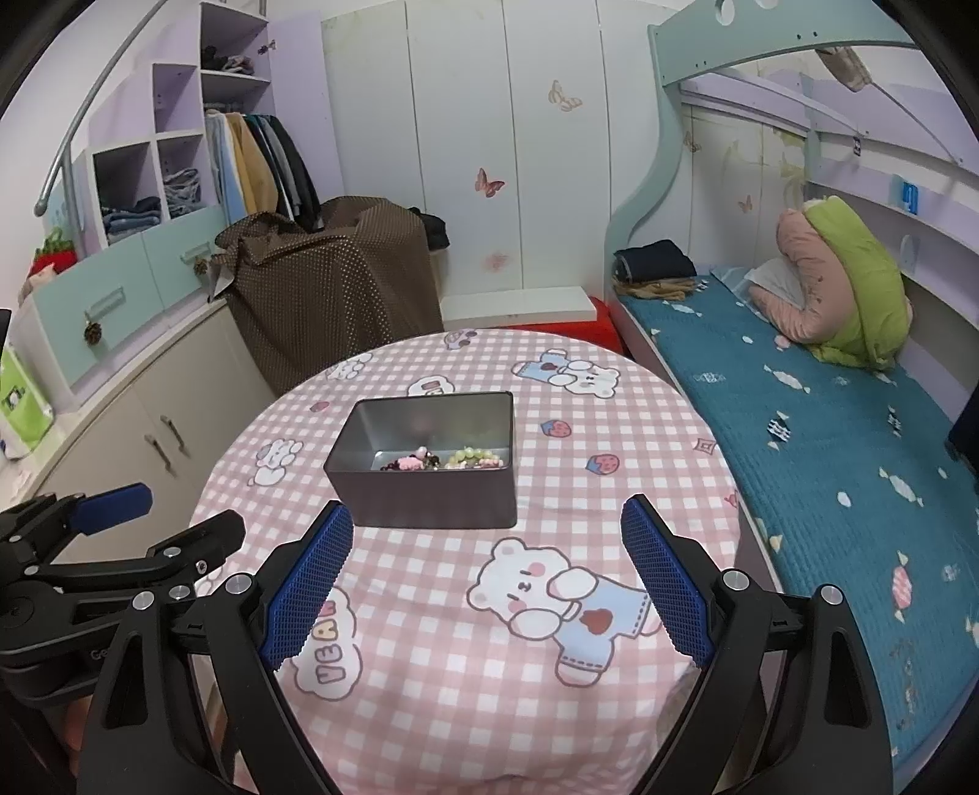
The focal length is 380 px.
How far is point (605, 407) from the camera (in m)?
0.401
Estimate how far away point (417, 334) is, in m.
1.190
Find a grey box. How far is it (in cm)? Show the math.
Location: (382, 428)
Endpoints: (417, 396), (421, 528)
Apparent span = sqrt((421 - 417)^2 + (528 - 396)^2) = 132 px
Actual span: about 11.4 cm
Distance from the camera = focal length * actual span / apparent span = 380 * 11.4 / 132 = 32.8 cm
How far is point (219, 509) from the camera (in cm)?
32.4
